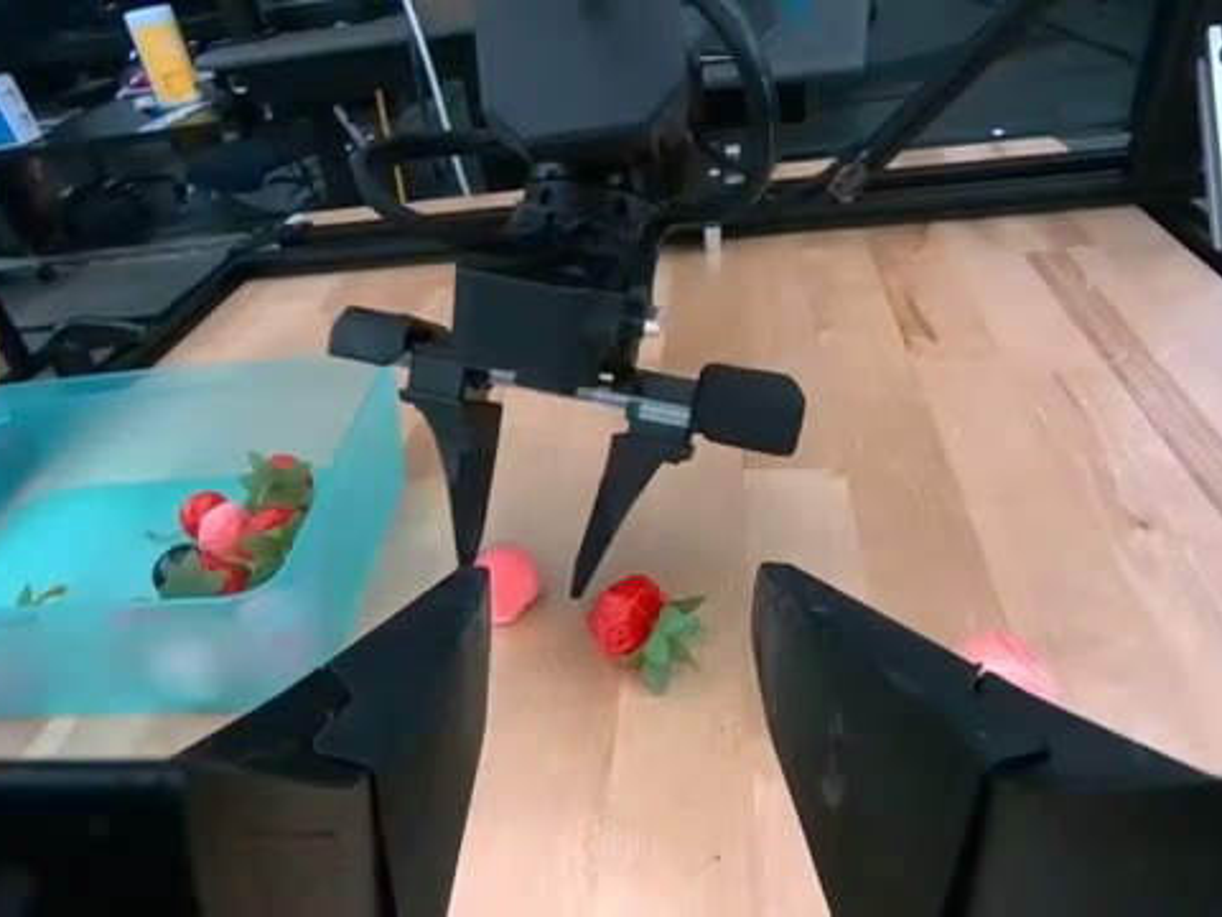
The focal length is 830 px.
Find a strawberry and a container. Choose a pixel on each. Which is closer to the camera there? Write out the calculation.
Strawberry: at (642, 625), depth ≈ 30.5 cm
Container: at (31, 492), depth ≈ 49.7 cm
Depths: 30.5 < 49.7
Closer to the camera: strawberry
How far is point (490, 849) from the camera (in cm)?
25.9
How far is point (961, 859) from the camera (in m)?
0.062
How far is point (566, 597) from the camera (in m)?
0.353
